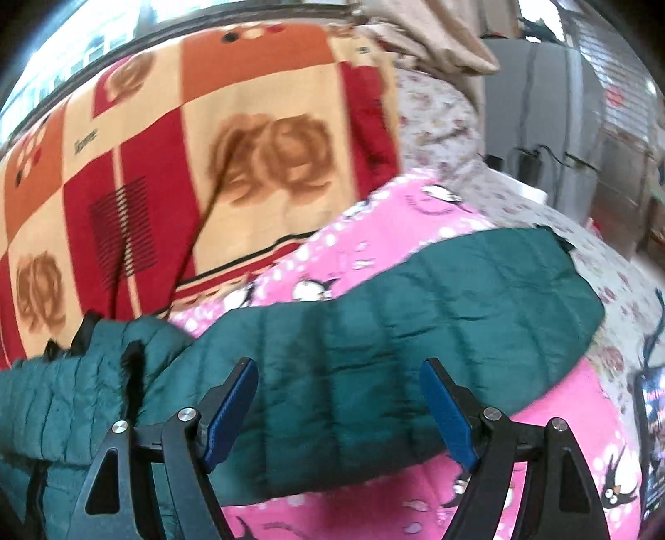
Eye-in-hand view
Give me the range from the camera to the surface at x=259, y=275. Estimated at 32.1 cm.
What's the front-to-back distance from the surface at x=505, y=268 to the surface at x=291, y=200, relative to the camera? Estimated 16.1 cm.
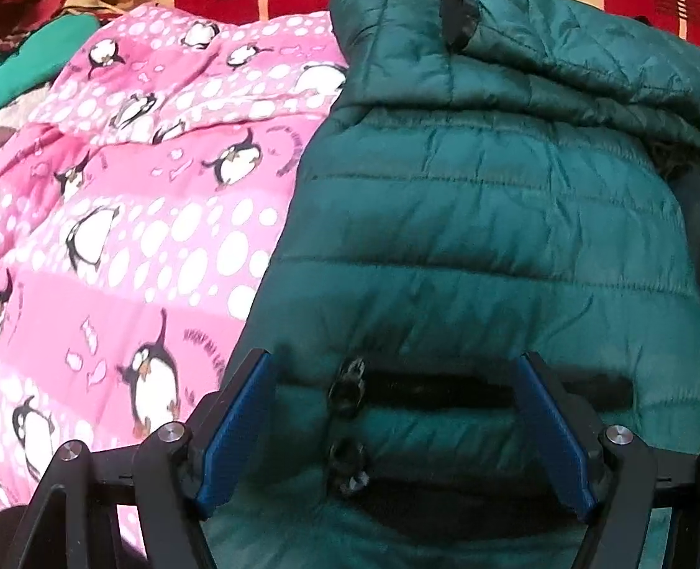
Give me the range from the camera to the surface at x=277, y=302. Estimated at 14.8 cm.
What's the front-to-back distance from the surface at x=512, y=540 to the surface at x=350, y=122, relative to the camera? Estimated 9.6 cm.
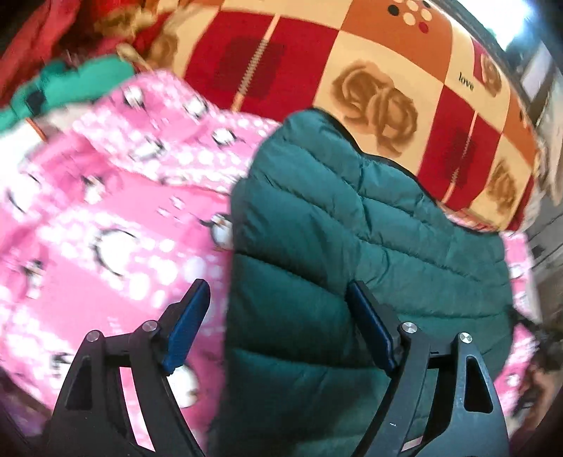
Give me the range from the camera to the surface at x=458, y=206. Estimated at 41.9 cm.
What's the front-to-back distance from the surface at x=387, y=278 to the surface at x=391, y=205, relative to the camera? Estimated 3.3 cm.
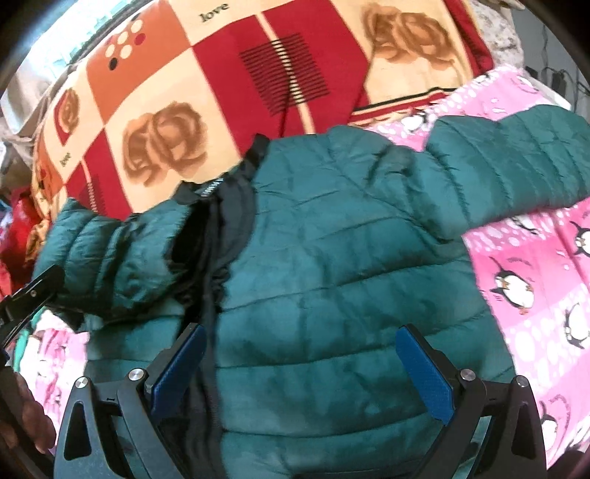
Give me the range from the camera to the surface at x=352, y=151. Estimated at 23.7 cm.
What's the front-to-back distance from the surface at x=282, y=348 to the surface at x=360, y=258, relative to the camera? Estimated 2.5 cm.
